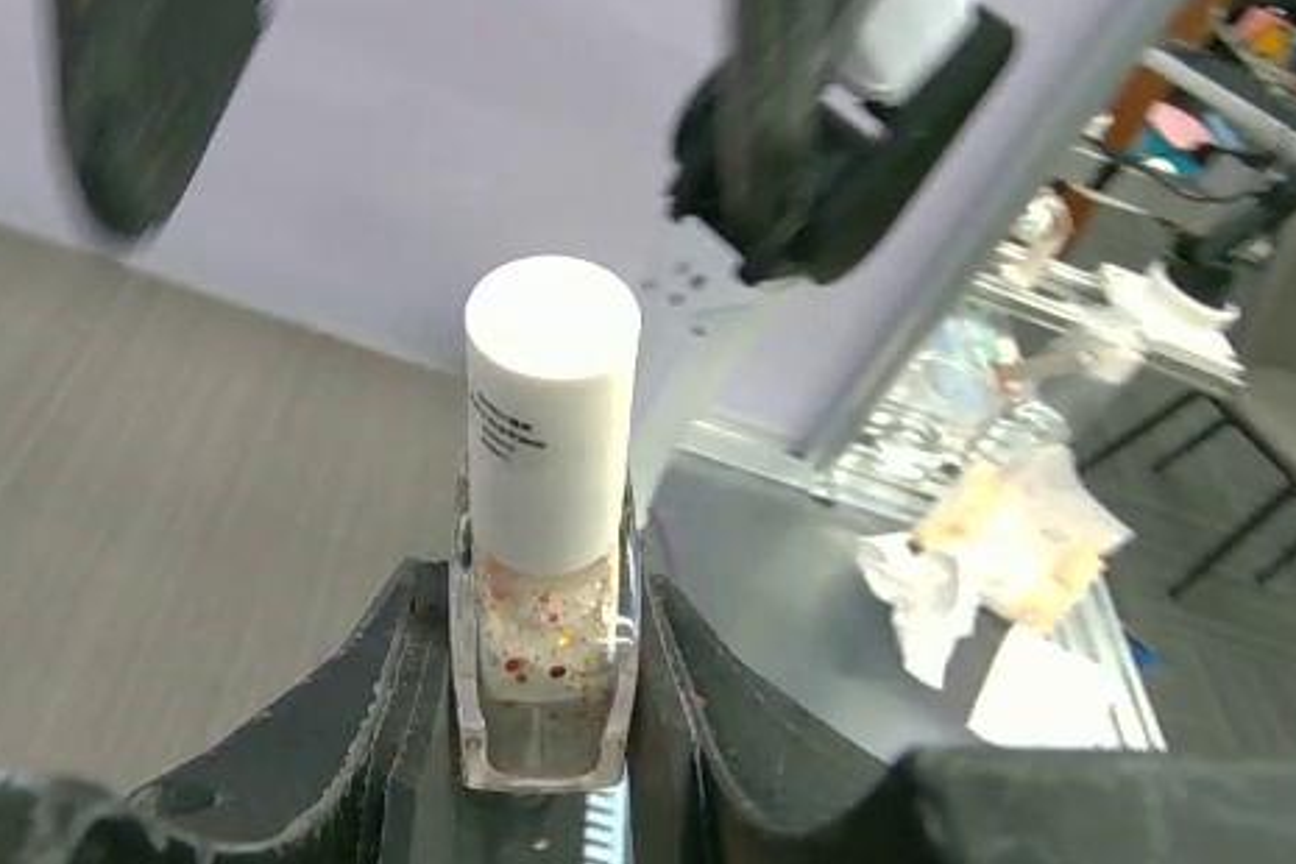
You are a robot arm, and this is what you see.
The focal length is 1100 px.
(1) For a 30 mm opening, is the tall white cylindrical cap narrow enough? Return a boolean.
Solution: True
(2) From the camera, how far is the tall white cylindrical cap?
Solution: About 96 mm
